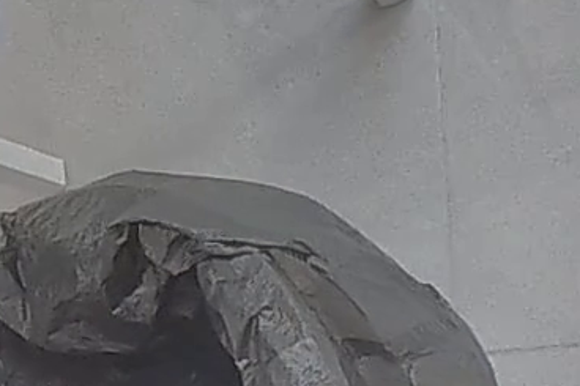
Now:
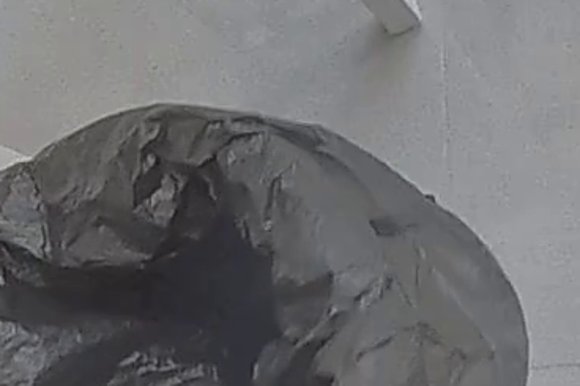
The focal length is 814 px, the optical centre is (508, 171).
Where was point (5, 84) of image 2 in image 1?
out of view
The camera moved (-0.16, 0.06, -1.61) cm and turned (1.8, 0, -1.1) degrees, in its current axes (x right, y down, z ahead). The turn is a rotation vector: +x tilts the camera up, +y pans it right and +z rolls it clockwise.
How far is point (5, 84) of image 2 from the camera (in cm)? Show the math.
Match in image 1: out of view, so can't triangulate
Depth by eye ≈ 71.2 cm
